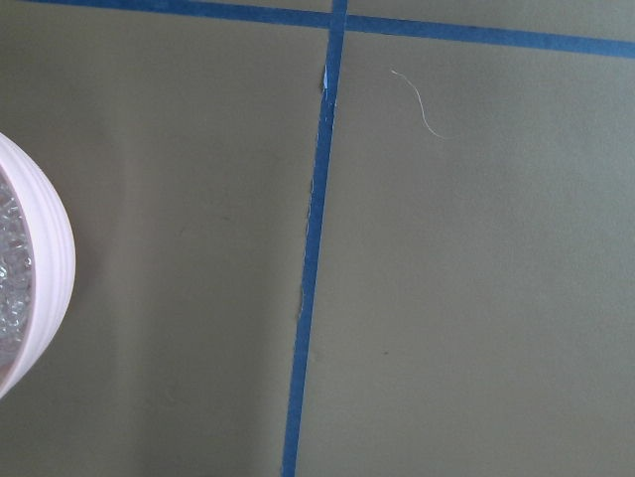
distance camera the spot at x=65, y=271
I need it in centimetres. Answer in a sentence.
Its depth is about 27.1 cm.

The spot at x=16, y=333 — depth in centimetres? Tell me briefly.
28.8 cm from the camera.

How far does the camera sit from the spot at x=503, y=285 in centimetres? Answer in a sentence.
It's roughly 31.6 cm from the lens.

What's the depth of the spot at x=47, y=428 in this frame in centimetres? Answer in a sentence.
The camera is 34.3 cm from the spot at x=47, y=428.

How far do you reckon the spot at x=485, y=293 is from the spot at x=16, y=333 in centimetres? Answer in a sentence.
It's about 30.7 cm.

